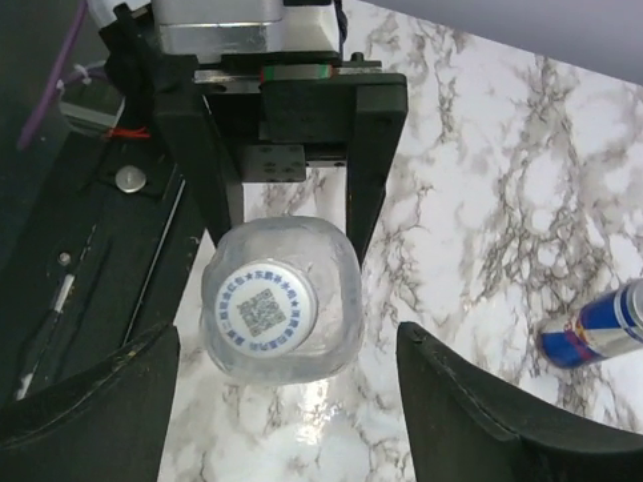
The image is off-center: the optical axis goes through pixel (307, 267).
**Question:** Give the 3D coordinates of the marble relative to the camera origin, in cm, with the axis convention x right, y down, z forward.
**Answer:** (28.4, -10.0, 60.8)

